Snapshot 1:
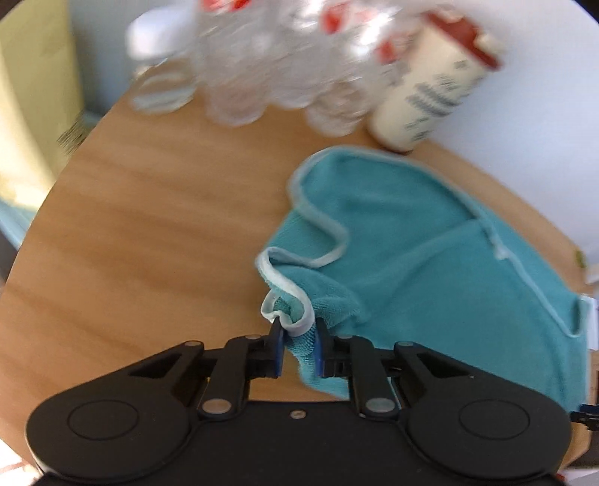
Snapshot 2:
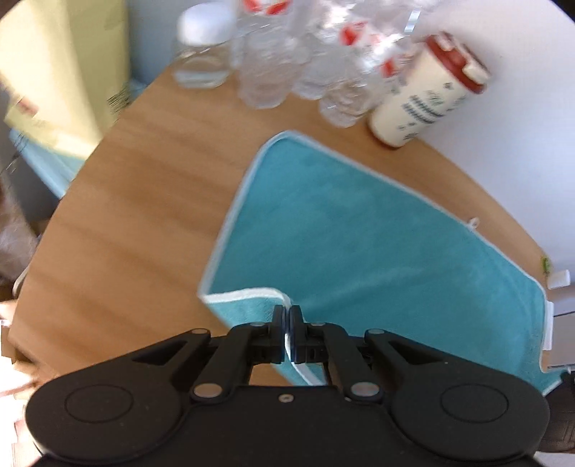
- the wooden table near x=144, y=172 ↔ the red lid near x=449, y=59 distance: 34.2 centimetres
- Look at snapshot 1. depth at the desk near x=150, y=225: 19.9 centimetres
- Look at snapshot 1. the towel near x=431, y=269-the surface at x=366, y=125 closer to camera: the towel near x=431, y=269
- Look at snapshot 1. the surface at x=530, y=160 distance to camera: 32.2 centimetres
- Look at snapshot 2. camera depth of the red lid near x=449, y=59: 19.0 centimetres
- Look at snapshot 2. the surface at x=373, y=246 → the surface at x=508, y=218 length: 39.7 centimetres
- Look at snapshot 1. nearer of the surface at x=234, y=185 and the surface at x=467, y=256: the surface at x=234, y=185
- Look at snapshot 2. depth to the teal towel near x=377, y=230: 30.5 centimetres
